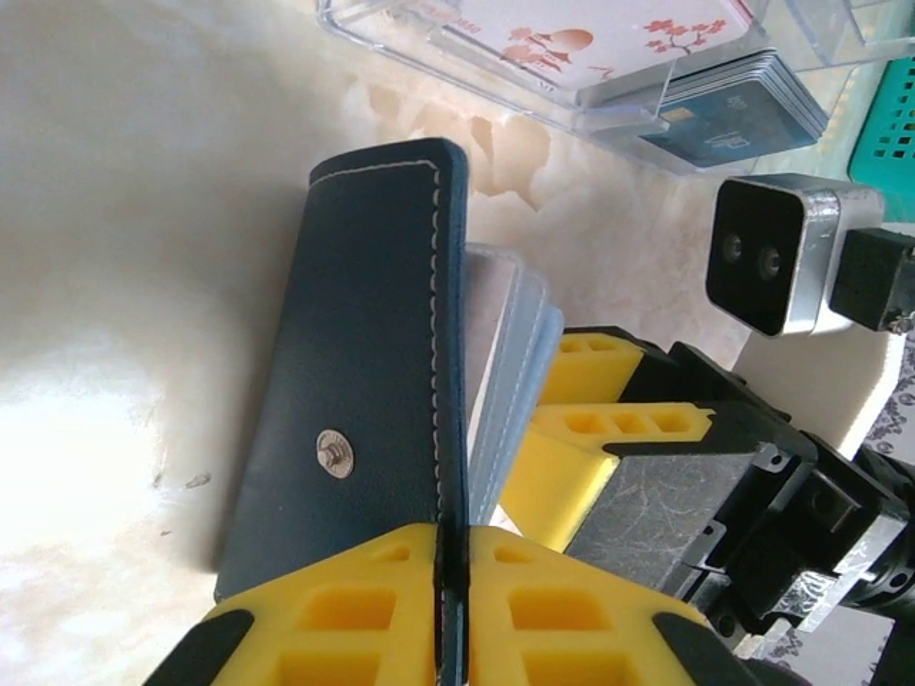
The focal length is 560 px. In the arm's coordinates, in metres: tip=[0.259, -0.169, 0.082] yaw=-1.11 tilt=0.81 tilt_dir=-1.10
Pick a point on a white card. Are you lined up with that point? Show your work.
White card: at (574, 43)
Where the gripper would land, going straight down: (350, 478)
Gap right in the image ≈ 0.091 m
Gap up in the image ≈ 0.080 m
Image right, in the arm's axes = (cos(yaw), sin(yaw)) = (cos(-1.11), sin(-1.11)) = (0.445, -0.896)
Image up, in the arm's axes = (-sin(yaw), cos(yaw)) = (0.896, 0.445)
Move = gap right × image right + gap up × image up = 0.091 × (0.445, -0.896) + 0.080 × (0.896, 0.445) = (0.112, -0.046) m
Goal = tip + move = (0.259, -0.169) + (0.112, -0.046) = (0.371, -0.215) m
Length of the move = √(0.112² + (-0.046)²) = 0.121 m
Lined up (within 0.02 m)? 0.121 ≥ 0.02, so no
